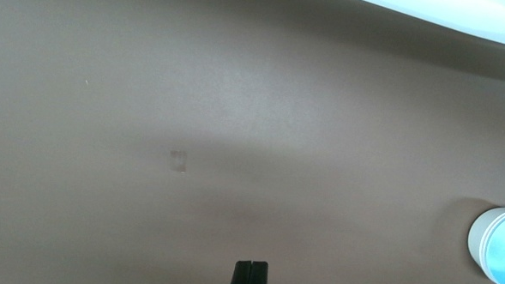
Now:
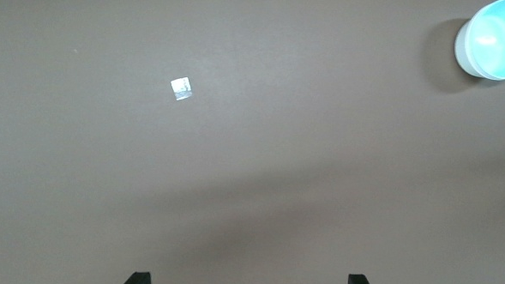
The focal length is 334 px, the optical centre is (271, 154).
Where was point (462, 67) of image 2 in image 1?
[469, 248]
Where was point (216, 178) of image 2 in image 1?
[176, 264]
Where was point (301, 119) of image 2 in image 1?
[286, 239]
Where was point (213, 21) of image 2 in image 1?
[239, 109]
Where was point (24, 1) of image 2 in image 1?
[57, 15]
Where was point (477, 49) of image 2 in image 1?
[493, 242]
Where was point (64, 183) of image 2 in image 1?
[19, 208]
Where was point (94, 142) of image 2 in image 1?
[67, 180]
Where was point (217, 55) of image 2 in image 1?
[228, 143]
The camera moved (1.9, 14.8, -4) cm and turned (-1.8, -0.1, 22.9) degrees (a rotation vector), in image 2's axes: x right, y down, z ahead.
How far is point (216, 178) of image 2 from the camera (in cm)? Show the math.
Same point in image 1: (176, 264)
Lens distortion: small
With the camera's turn undone = (176, 264) rotated by (1.8, 0.1, -22.9) degrees = (225, 280)
Shift in y = 280 - 178 = 102 px
Pixels from centre = 280 - 154 = 126 px
Depth = (focal length · move down - pixels from centre · move ahead) / shift = (334 · 14.8 - 126 · (-4)) / 102 = (4943.2 - (-504)) / 102 = 5447.2 / 102 = 53.4 cm
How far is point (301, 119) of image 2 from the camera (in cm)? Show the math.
Same point in image 1: (286, 239)
Lens distortion: small
With the camera's turn undone = (286, 239) rotated by (1.8, 0.1, -22.9) degrees = (316, 216)
Shift in y = 216 - 119 = 97 px
Pixels from centre = 216 - 154 = 62 px
Depth = (focal length · move down - pixels from centre · move ahead) / shift = (334 · 14.8 - 62 · (-4)) / 97 = (4943.2 - (-248)) / 97 = 5191.2 / 97 = 53.5 cm
